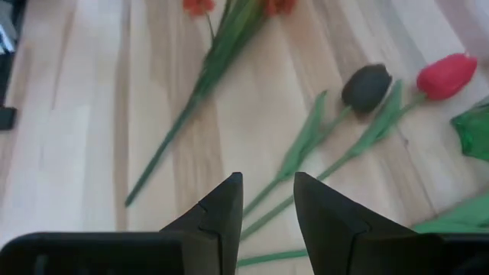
the black tulip near [367, 86] distance from the red tulip near [448, 75]:
0.07 meters
the black tulip near [367, 86] width, estimated:
0.04 meters
